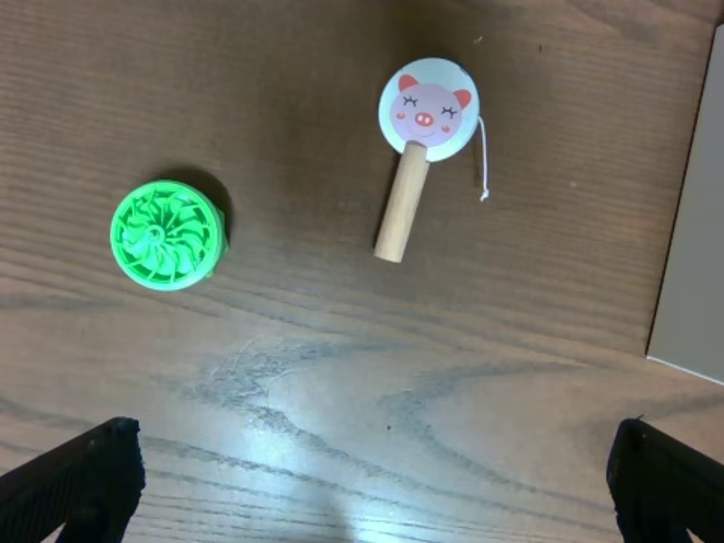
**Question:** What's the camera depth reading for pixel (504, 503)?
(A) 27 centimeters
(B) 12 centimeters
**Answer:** A

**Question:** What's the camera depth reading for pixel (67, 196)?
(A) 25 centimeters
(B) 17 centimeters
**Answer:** A

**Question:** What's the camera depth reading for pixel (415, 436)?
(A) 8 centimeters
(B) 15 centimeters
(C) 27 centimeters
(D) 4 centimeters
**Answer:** C

